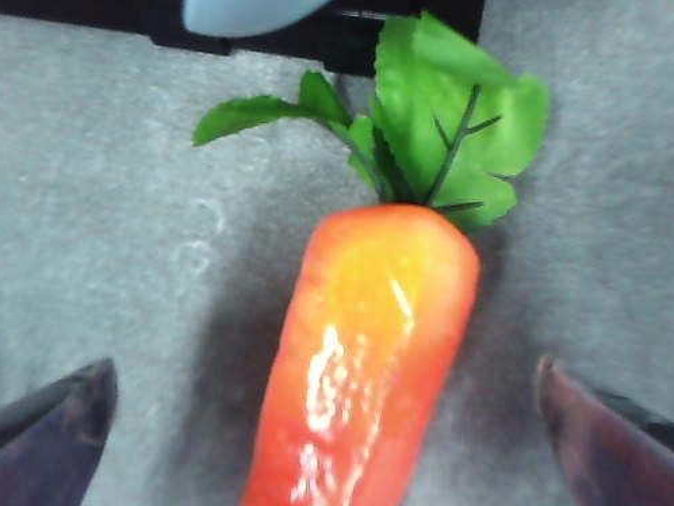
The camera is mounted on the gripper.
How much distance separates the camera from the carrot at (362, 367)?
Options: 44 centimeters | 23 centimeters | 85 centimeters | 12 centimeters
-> 12 centimeters
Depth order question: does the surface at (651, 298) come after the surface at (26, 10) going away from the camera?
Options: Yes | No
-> No
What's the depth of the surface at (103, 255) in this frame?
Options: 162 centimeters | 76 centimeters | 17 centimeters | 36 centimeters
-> 17 centimeters
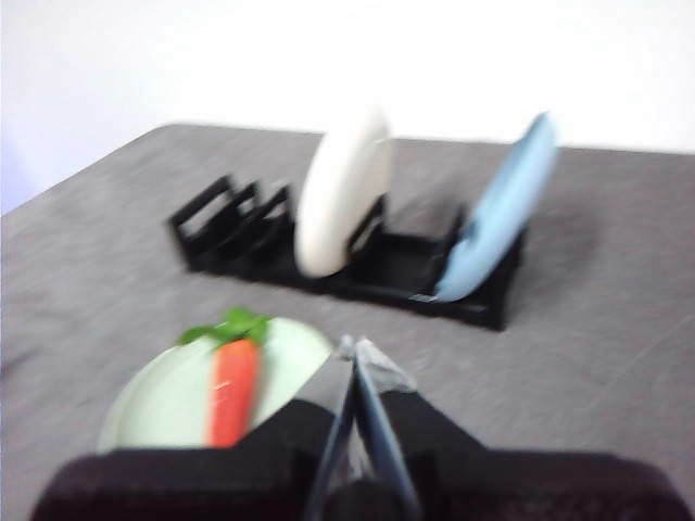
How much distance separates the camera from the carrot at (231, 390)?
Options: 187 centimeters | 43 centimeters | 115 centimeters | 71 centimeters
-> 43 centimeters
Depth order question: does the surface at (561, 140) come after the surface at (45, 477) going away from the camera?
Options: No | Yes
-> Yes
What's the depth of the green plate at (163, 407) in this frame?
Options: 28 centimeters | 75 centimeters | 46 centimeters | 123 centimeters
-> 46 centimeters
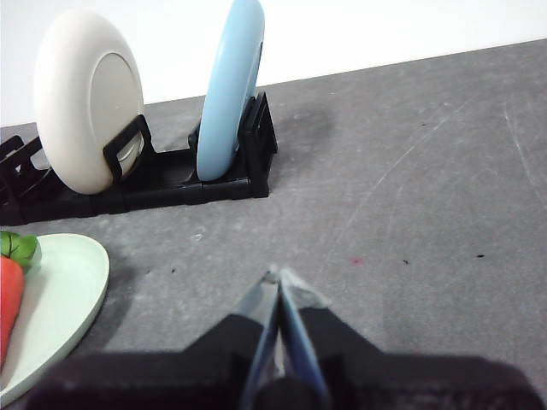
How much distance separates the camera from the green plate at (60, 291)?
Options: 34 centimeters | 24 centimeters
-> 34 centimeters
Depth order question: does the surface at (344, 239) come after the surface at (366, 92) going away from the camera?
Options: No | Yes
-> No
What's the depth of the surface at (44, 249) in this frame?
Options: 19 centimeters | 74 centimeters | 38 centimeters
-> 38 centimeters
